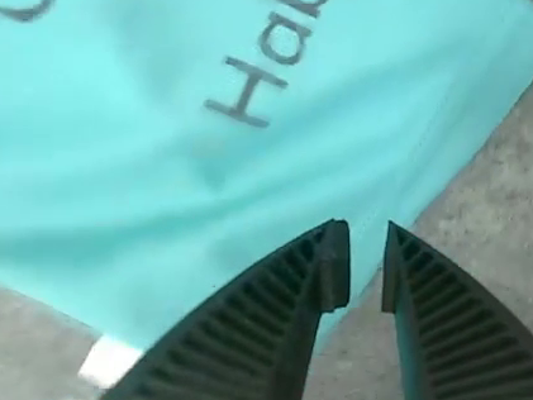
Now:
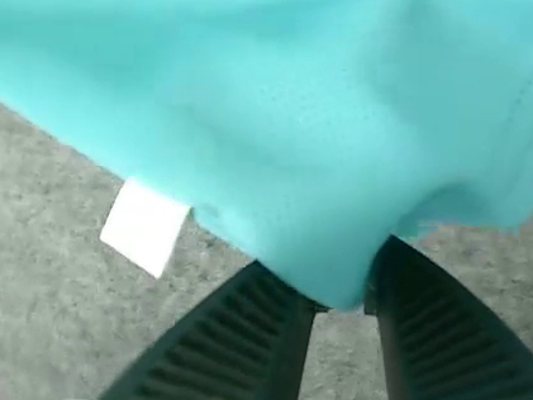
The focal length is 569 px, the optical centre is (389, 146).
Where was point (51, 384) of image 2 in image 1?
out of view
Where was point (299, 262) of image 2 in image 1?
hidden
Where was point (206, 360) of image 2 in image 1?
on the gripper
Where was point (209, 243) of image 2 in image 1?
hidden
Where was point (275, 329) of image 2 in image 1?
on the gripper
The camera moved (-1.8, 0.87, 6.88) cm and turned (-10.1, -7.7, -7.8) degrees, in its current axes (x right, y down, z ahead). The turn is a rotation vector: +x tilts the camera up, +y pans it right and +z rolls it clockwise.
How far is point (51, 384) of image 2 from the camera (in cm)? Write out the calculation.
In image 1: out of view, so can't triangulate
Estimated depth ≈ 18.8 cm
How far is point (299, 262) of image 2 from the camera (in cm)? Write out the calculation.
In image 1: hidden, so can't triangulate
Estimated depth ≈ 12.0 cm
